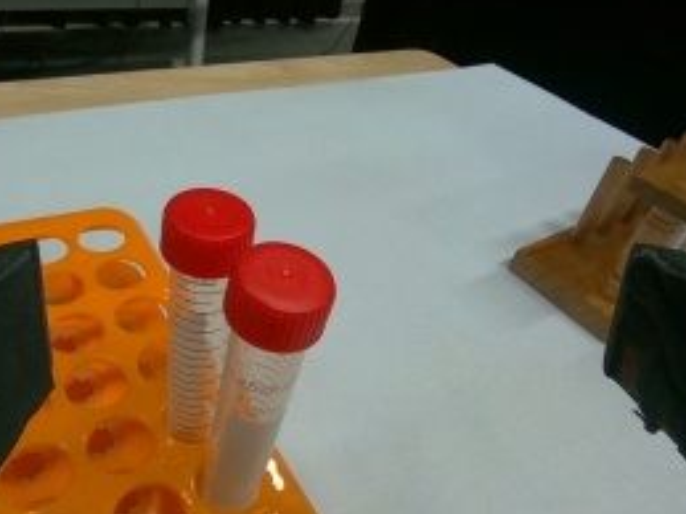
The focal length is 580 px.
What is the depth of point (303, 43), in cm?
243.5
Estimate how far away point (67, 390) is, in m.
0.173
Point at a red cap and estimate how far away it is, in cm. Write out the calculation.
Pixel: (279, 300)
Edge pixels: (262, 348), (295, 248)
Span in the image = √((295 − 262)² + (348 − 248)²) = 105 px
Physical span ≈ 2.1 cm
Distance from the camera = focal length × physical span / span in the image = 580 × 2.1 / 105 = 11.6 cm
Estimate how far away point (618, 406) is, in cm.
26.7
